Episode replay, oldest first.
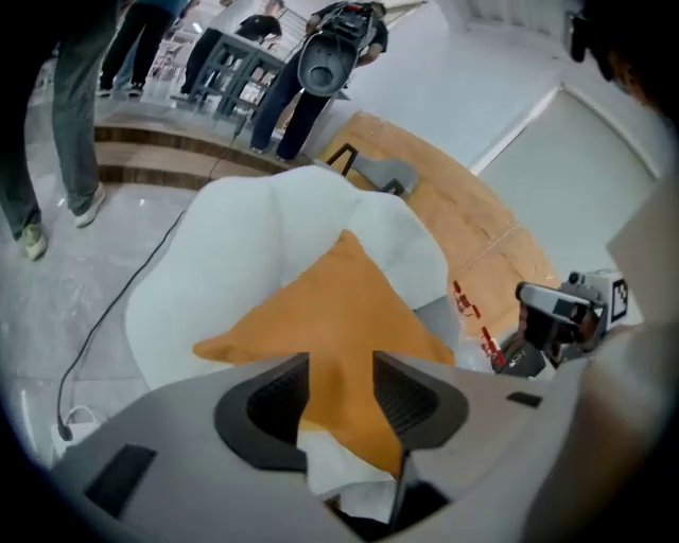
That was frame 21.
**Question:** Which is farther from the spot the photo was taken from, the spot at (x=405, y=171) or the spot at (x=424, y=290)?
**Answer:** The spot at (x=405, y=171)

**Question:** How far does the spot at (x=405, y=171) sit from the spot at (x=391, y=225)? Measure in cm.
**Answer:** 71.2 cm

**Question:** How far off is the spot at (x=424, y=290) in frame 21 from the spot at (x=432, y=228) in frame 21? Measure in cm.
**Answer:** 54.5 cm

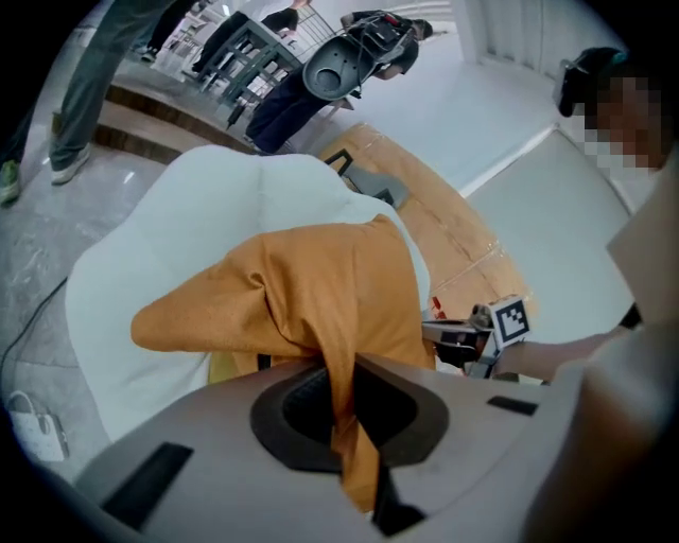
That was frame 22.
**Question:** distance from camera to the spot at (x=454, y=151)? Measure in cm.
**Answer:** 83.6 cm

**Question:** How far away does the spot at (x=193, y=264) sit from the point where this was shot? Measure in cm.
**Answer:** 17.3 cm

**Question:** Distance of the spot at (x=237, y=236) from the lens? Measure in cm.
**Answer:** 23.1 cm

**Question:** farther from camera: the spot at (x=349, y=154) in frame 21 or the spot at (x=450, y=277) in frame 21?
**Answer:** The spot at (x=349, y=154) in frame 21

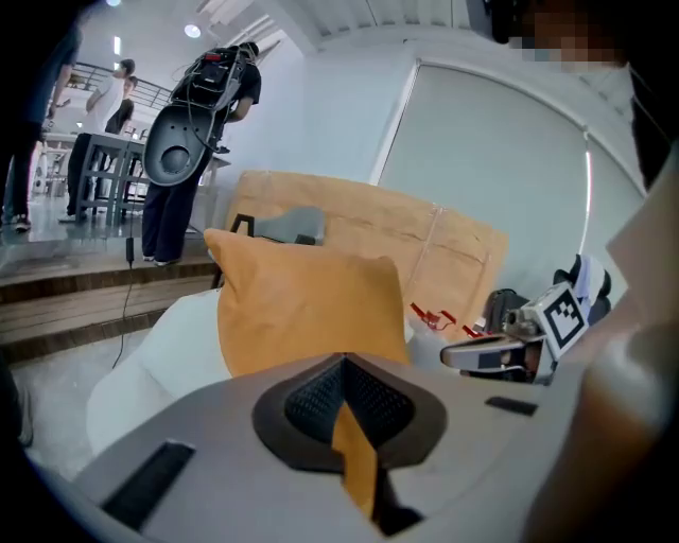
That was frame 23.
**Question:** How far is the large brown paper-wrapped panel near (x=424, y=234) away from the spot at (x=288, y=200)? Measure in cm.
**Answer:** 89.6 cm

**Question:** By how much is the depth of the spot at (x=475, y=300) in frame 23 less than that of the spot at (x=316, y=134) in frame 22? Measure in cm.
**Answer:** 66.2 cm

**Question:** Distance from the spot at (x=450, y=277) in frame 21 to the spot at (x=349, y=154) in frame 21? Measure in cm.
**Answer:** 125.1 cm

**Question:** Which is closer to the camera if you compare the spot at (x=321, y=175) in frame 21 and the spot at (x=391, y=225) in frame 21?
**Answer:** The spot at (x=321, y=175) in frame 21

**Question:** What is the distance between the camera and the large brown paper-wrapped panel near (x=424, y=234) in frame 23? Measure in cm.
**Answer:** 75.7 cm

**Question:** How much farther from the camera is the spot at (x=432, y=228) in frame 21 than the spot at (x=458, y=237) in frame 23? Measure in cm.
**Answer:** 16.8 cm

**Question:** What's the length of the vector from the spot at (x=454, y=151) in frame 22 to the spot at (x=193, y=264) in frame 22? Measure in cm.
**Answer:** 147.6 cm

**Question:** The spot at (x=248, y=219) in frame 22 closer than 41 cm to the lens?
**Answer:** Yes

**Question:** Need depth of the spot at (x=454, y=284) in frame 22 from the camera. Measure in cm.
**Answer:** 77.2 cm

